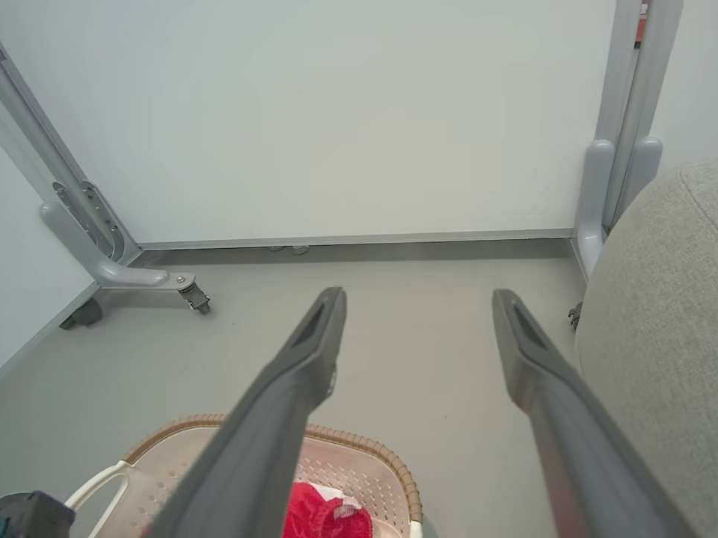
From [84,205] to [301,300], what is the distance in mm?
489

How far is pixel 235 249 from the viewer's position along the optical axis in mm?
940

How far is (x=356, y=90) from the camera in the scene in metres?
0.555

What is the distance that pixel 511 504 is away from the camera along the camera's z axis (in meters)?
0.382

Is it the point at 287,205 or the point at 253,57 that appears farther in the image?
the point at 287,205

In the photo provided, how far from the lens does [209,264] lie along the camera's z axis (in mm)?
915

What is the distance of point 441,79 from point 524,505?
554mm

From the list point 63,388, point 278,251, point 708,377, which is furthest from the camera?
point 278,251

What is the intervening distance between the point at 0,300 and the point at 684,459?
877 millimetres

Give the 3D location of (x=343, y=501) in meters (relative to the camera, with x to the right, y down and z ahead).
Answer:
(-0.015, 0.236, 0.373)

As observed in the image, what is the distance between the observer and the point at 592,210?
560mm

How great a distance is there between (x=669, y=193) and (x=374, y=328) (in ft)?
1.533

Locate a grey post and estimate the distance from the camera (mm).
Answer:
[629,149], 499 mm

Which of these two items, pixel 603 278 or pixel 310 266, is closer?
pixel 603 278

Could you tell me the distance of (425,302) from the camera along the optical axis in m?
0.652

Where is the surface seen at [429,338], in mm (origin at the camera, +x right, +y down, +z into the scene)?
(115, 113, 587)

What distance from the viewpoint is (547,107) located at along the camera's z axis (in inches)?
19.68

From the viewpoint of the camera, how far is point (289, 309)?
2.375 ft
